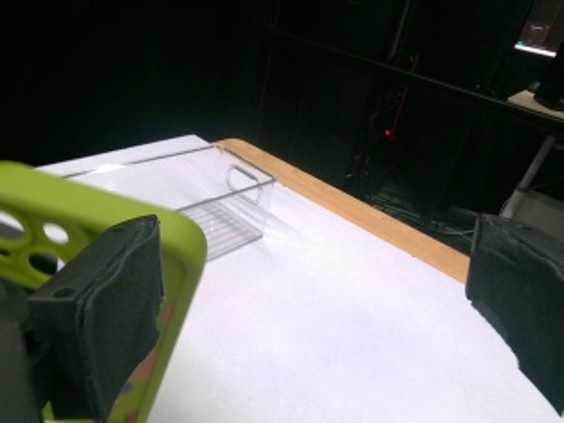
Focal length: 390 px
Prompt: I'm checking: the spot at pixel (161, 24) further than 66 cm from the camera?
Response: yes

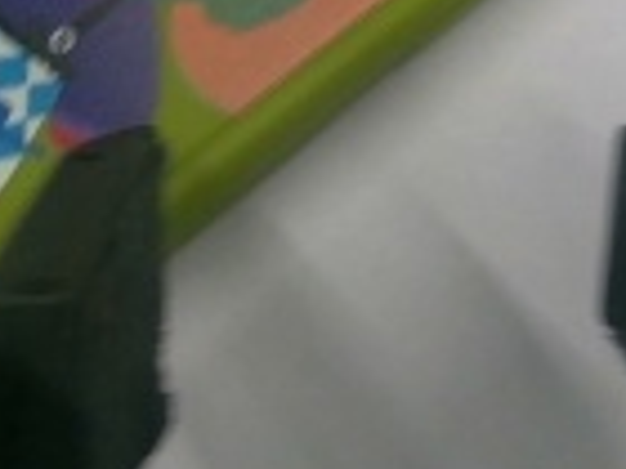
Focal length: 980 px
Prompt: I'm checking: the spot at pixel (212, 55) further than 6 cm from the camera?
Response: yes

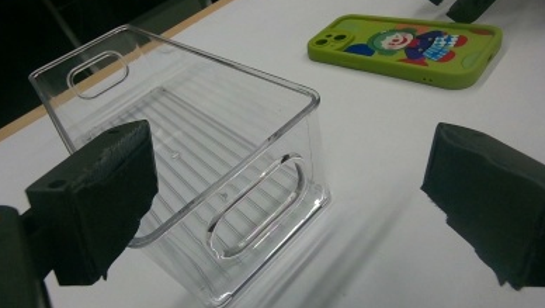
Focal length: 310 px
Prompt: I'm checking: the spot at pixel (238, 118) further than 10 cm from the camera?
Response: yes

